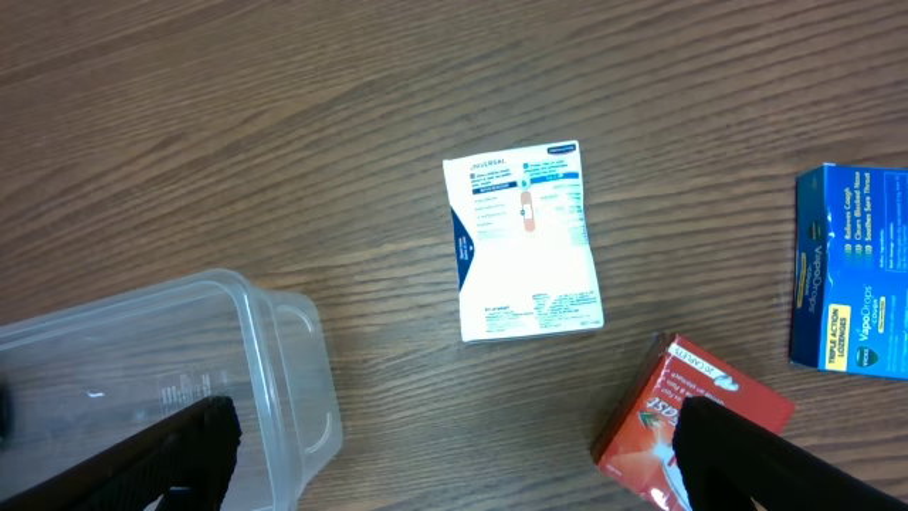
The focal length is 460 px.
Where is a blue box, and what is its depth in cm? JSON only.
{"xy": [849, 318], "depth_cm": 24.1}
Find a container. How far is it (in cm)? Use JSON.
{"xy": [111, 362], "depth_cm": 34.0}
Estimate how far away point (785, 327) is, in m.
0.273
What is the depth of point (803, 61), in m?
0.286
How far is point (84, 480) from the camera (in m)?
0.060
